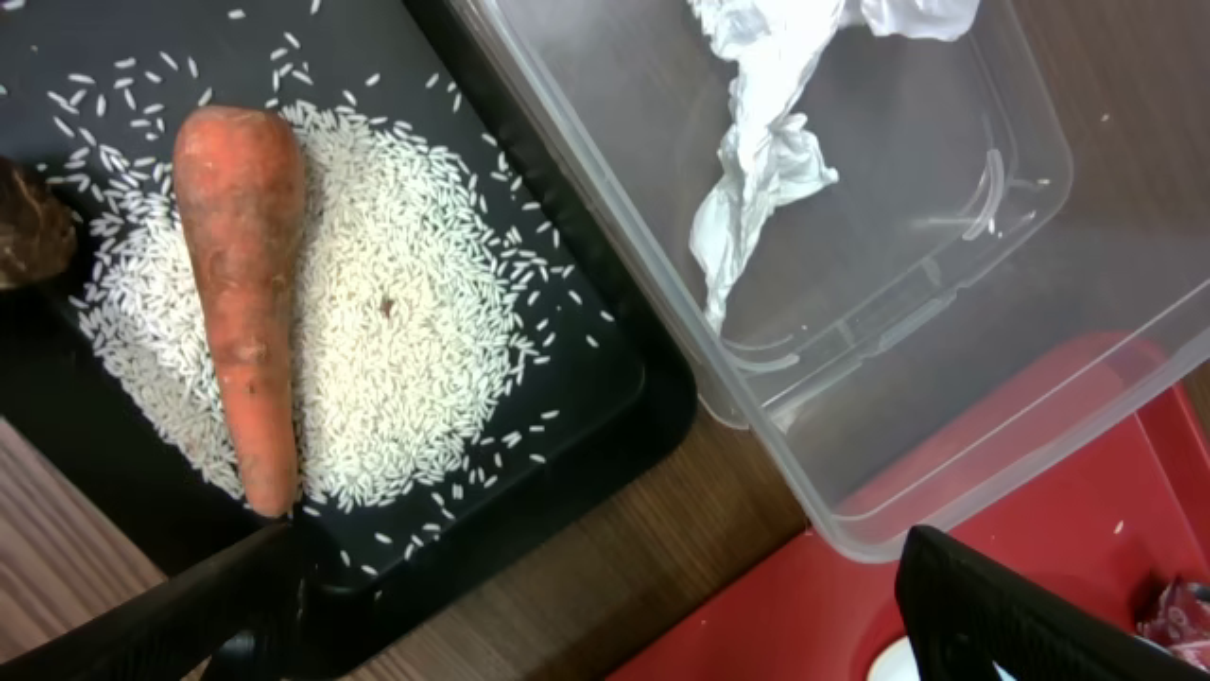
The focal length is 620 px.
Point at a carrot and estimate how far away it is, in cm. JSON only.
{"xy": [237, 157], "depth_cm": 18.4}
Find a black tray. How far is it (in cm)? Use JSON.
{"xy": [619, 386], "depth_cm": 25.6}
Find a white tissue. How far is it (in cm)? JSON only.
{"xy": [770, 34], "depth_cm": 20.3}
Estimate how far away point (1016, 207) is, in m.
0.27
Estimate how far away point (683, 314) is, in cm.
15.6
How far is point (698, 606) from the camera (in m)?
0.29
